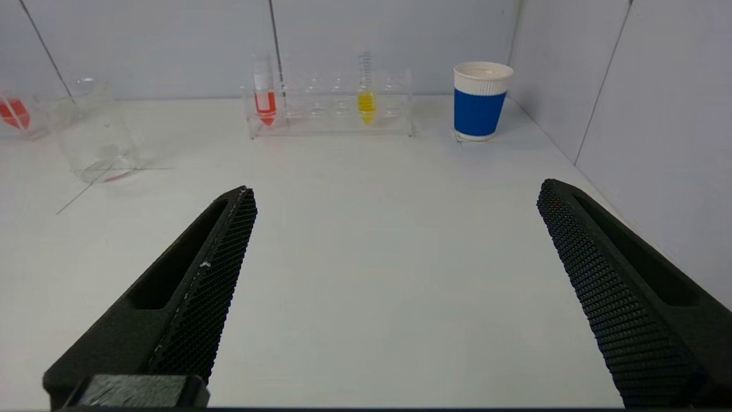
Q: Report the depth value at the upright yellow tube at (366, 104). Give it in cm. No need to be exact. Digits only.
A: 53
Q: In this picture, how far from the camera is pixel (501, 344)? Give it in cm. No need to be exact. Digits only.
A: 26
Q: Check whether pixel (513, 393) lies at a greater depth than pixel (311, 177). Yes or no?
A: No.
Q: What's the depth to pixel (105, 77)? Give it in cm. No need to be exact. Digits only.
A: 68
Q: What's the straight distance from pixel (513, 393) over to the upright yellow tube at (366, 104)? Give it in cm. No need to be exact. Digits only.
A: 40
